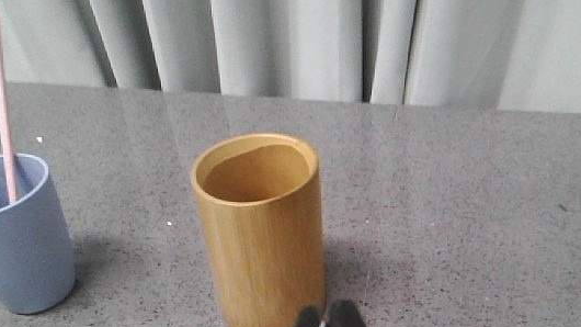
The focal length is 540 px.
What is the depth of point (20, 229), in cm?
36.2
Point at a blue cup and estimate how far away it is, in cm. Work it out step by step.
Pixel: (24, 245)
Edges: (26, 154), (26, 313)
Span in the image = 313 − 154 = 159 px
True span ≈ 11.9 cm
Depth = focal length × true span / span in the image = 540 × 11.9 / 159 = 40.4 cm
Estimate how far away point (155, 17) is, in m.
0.68
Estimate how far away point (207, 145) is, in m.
0.61
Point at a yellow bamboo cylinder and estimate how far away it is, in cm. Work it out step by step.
Pixel: (255, 182)
Edges: (208, 243), (321, 236)
Span in the image = √((321 − 208)² + (243 − 236)²) = 113 px
True span ≈ 7.3 cm
Depth = focal length × true span / span in the image = 540 × 7.3 / 113 = 34.9 cm
